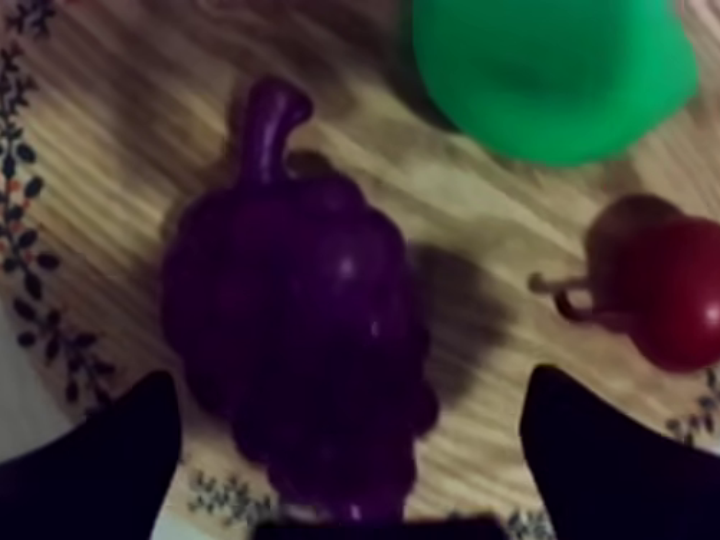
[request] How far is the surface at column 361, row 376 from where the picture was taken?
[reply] 13.1 cm
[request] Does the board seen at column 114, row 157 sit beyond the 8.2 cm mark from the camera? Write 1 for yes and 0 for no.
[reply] 1
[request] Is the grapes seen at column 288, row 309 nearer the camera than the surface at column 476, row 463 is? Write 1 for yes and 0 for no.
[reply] 1
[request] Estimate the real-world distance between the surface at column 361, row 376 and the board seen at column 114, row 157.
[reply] 9.8 cm
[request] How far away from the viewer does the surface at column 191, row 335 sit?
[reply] 13.7 cm
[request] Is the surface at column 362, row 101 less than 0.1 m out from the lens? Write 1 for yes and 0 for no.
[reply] 0
